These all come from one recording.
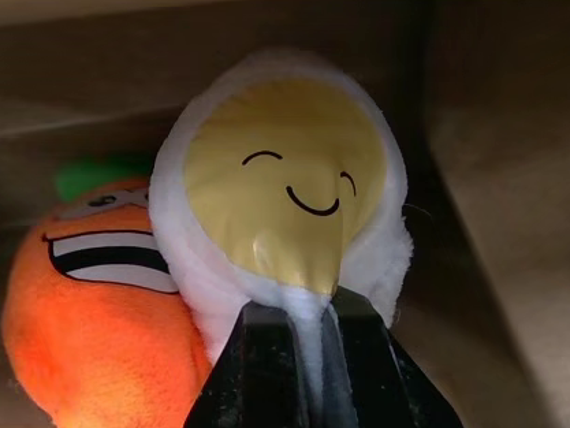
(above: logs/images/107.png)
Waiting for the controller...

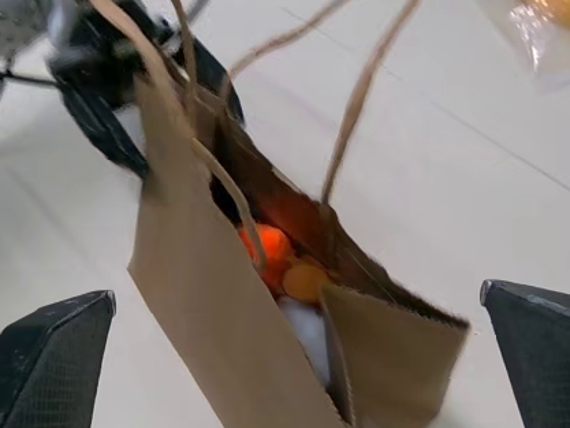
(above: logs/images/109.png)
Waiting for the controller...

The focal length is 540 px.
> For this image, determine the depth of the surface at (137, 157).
25.6 cm or so.
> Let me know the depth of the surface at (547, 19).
About 50.7 cm from the camera.
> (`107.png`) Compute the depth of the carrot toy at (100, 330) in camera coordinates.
11.7 cm from the camera.
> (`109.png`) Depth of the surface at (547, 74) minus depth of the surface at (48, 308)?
The surface at (547, 74) is farther by 40.3 cm.
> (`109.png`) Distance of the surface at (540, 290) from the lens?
Estimated at 9.4 cm.
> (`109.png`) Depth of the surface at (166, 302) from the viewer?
It's roughly 29.6 cm from the lens.
